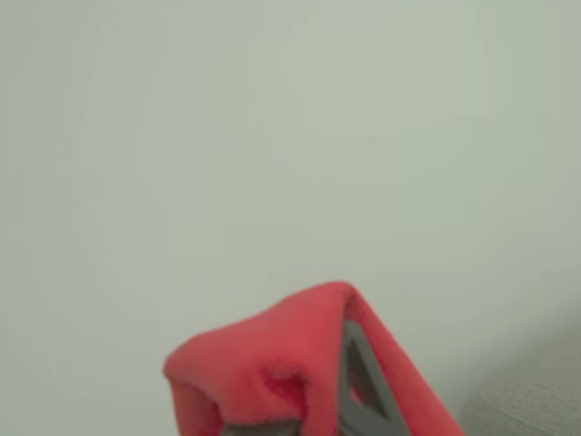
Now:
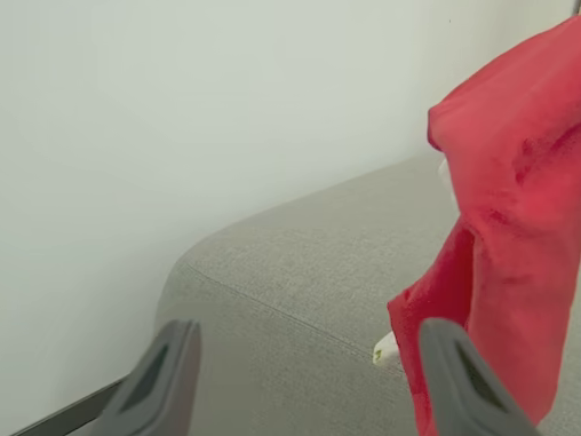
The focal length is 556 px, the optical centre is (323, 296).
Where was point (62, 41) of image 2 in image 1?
[364, 203]
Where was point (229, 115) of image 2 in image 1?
[500, 244]
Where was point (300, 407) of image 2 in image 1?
out of view
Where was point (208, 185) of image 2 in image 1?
[481, 312]
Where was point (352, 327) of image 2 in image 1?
out of view
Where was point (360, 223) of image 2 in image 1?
out of view
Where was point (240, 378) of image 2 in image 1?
out of view
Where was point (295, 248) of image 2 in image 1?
out of view
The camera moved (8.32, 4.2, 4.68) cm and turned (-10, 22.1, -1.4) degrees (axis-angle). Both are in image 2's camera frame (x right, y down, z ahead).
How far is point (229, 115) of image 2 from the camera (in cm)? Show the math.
Same point in image 1: (500, 244)
Lens distortion: small
Corrected for the turn = (500, 244) rotated by (10, -22.1, 1.4) degrees = (284, 149)
Disparity in x = 284 - 229 = 55 px
Pixels from centre = 284 - 323 = -39 px
Depth = (focal length * move right - pixels from centre * move ahead) / disparity = (556 * 8.32 - (-39) * 4.68) / 55 = (4625.92 - (-182.52)) / 55 = 4808.44 / 55 = 87.4 cm
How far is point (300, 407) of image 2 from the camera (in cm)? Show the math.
Same point in image 1: out of view, so can't triangulate
Depth: about 52.3 cm
